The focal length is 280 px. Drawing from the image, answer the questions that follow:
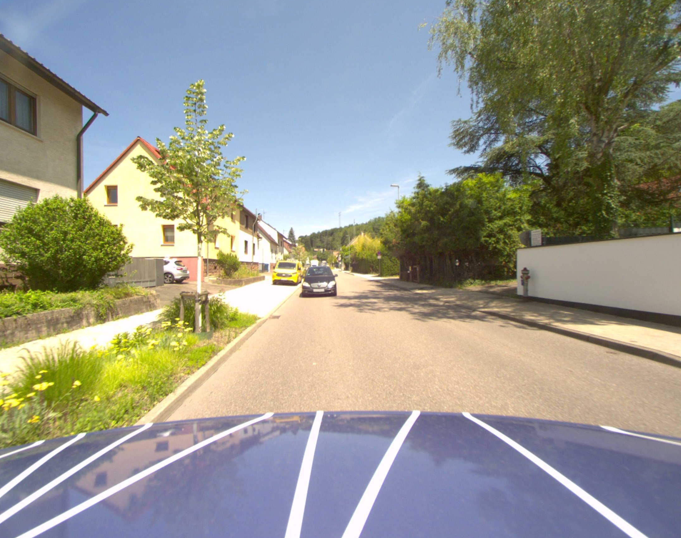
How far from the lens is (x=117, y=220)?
62.3ft

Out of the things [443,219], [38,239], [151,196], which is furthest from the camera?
[443,219]

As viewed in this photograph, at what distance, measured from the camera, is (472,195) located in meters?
15.2

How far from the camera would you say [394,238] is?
853 inches

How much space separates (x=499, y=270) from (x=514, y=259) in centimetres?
83

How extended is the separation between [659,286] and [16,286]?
15.4 m

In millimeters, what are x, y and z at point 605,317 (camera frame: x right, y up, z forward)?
(6376, -1178, 7384)

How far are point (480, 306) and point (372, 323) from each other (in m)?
4.54

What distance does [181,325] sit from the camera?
19.4ft

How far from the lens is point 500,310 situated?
9354 mm

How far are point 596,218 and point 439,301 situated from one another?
5.57 m

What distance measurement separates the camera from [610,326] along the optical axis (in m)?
6.88

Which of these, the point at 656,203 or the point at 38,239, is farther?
the point at 656,203

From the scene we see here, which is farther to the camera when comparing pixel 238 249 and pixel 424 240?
pixel 238 249

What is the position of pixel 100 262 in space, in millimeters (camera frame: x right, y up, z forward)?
(-6385, 172, 7124)

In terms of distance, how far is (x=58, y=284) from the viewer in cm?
716

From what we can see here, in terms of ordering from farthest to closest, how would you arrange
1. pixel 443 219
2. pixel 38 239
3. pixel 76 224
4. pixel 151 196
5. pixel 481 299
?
pixel 443 219 > pixel 481 299 > pixel 76 224 > pixel 38 239 > pixel 151 196

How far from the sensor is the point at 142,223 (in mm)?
19177

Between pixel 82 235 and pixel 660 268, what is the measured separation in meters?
13.2

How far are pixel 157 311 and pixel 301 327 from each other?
5332 millimetres

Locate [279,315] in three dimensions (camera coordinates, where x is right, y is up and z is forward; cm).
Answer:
(-213, -162, 976)

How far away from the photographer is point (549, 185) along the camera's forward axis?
706 inches

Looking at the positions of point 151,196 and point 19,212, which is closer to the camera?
point 151,196
